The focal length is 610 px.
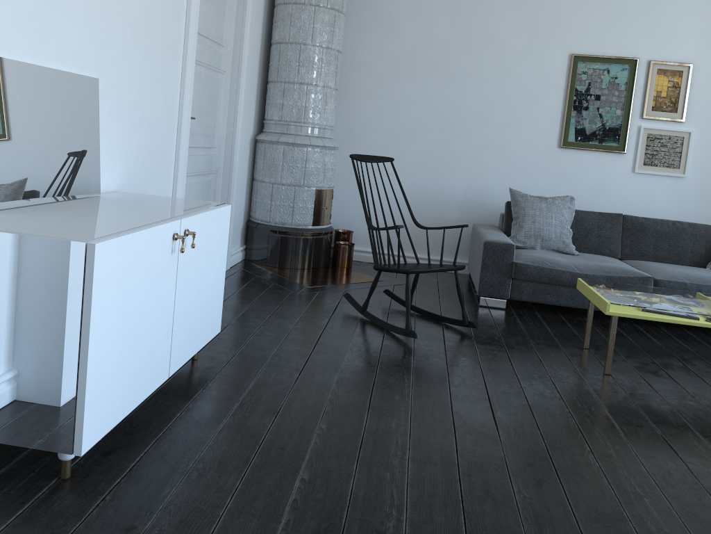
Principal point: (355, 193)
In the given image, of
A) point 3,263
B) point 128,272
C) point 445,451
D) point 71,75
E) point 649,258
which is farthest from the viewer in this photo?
point 649,258

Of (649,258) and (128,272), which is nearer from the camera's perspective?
(128,272)

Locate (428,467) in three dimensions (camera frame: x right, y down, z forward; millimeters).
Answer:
(251, 937, 2097)

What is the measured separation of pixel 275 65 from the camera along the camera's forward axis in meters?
5.03

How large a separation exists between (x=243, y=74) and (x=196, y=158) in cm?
87

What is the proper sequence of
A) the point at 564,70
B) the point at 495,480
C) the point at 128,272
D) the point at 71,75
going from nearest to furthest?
the point at 128,272
the point at 495,480
the point at 71,75
the point at 564,70

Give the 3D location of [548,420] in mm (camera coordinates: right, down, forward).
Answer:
(816, 954, 2580)

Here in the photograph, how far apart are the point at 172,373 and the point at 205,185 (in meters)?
2.07

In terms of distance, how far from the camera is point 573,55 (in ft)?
17.3

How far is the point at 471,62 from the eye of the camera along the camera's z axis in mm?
5399

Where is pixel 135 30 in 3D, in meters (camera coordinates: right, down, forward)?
(-1.05, -0.78, 2.92)

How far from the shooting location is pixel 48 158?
2.29m

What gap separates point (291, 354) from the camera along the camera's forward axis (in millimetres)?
3049

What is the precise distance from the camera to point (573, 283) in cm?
428

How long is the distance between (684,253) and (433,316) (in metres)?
2.34

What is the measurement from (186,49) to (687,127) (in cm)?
420

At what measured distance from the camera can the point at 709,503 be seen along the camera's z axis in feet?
6.73

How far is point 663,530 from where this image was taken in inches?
73.5

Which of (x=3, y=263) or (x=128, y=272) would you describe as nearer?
(x=3, y=263)

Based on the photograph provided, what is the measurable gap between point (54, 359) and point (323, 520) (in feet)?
2.91

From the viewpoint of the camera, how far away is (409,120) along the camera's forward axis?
549 centimetres

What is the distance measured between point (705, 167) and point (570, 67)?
4.73 feet

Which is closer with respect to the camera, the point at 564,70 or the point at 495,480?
the point at 495,480
